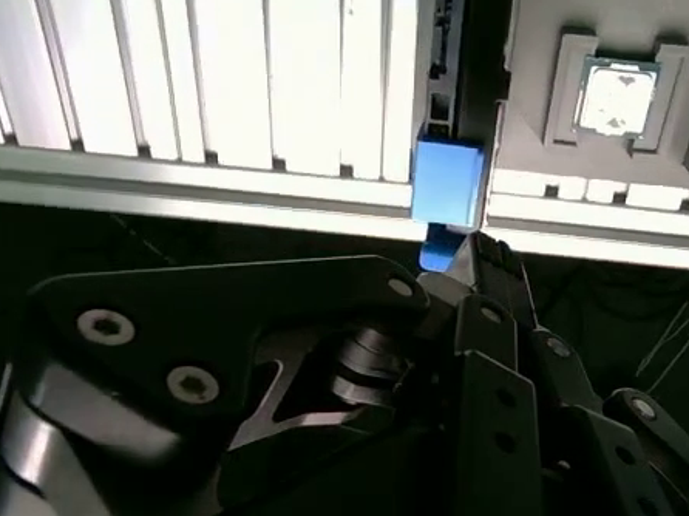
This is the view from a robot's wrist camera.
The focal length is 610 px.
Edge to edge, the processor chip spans 3.6 centimetres.
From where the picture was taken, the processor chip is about 30.6 centimetres away.
